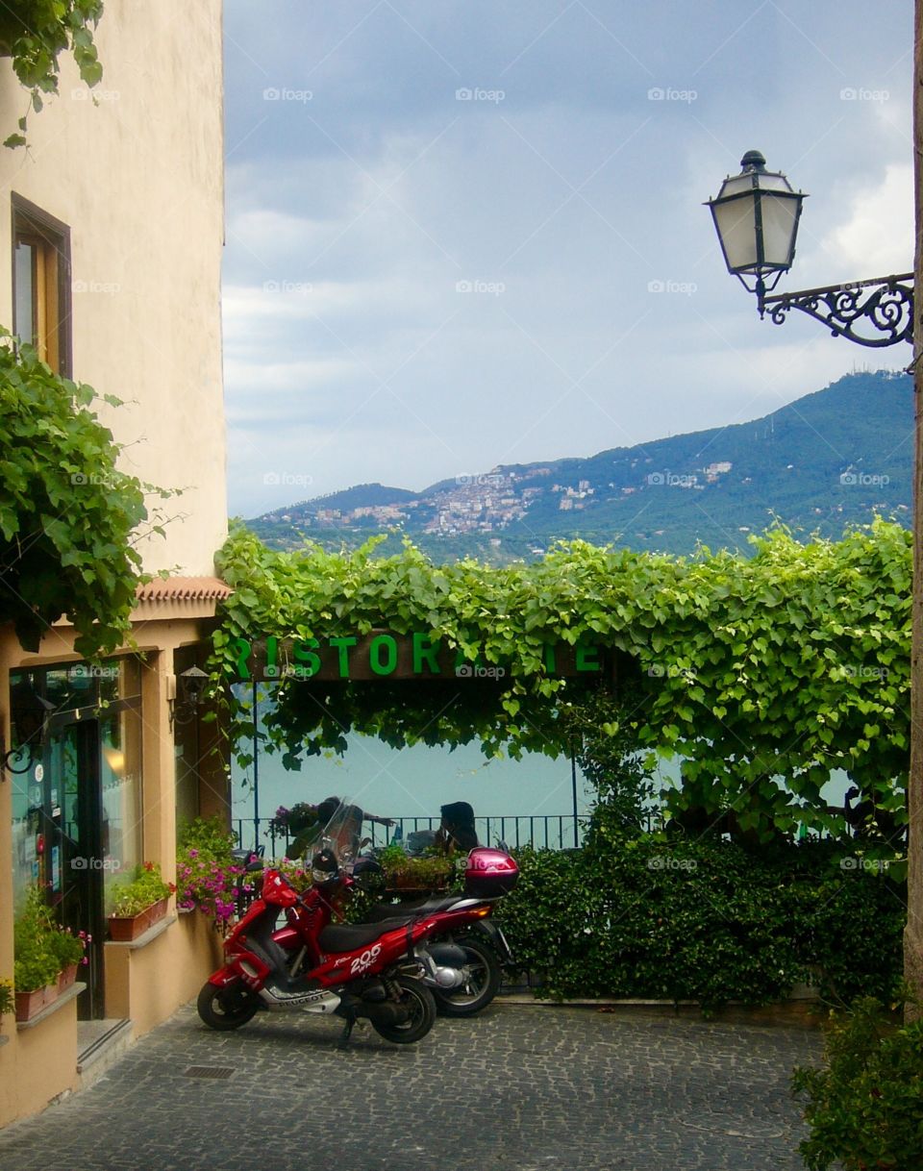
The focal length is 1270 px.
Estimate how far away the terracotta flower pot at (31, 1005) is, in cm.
697.7
